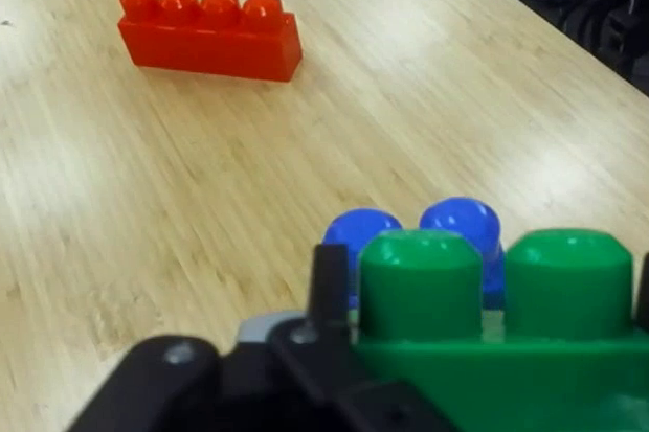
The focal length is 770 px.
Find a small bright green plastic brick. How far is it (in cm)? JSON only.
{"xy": [513, 313], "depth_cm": 15.9}
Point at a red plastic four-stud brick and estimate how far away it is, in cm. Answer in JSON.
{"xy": [208, 27], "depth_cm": 54.3}
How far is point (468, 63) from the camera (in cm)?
54.7
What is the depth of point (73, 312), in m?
0.44
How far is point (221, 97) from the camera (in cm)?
55.3
